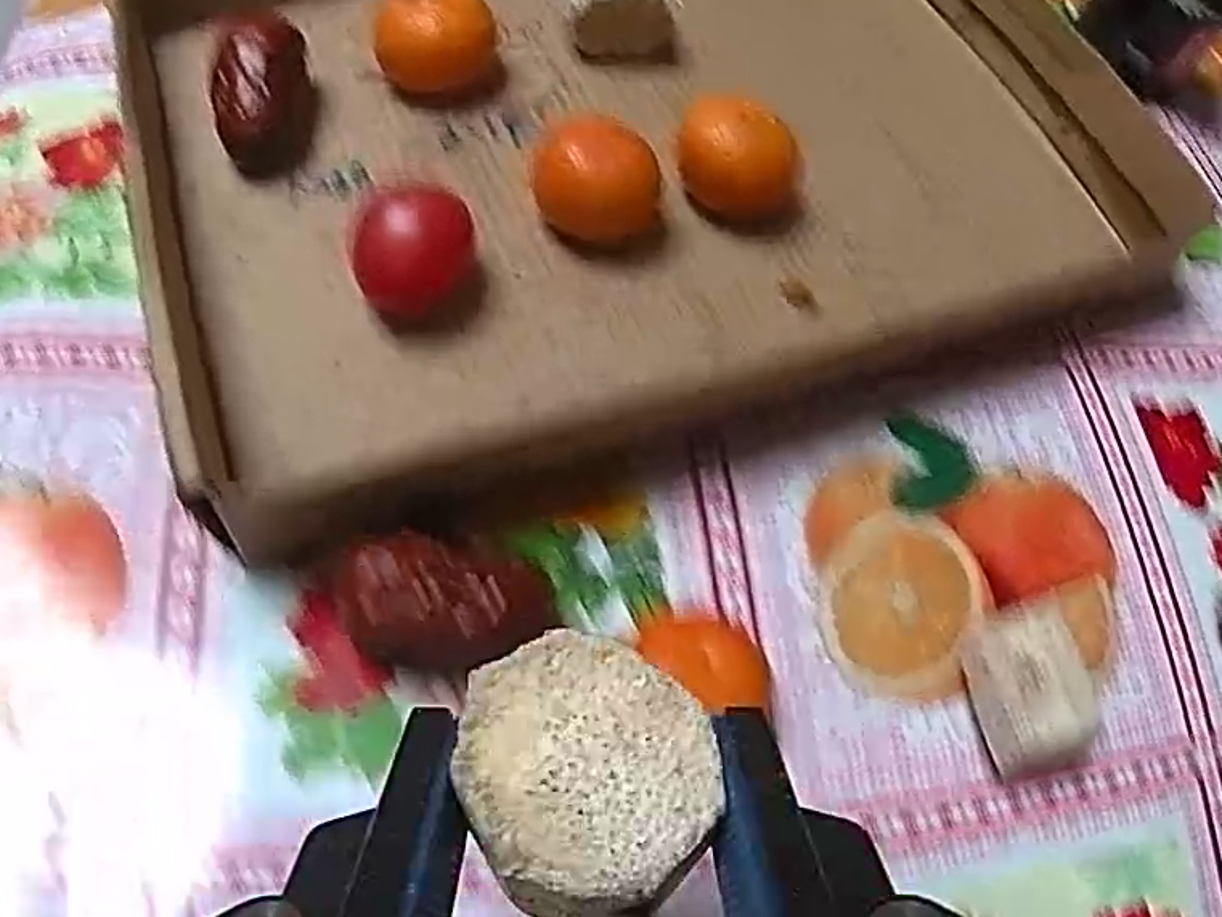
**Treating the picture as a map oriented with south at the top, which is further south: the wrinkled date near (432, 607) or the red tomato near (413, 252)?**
the red tomato

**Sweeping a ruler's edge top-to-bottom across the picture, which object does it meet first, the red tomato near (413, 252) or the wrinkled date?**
the red tomato

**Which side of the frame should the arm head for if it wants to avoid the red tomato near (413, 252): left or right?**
right

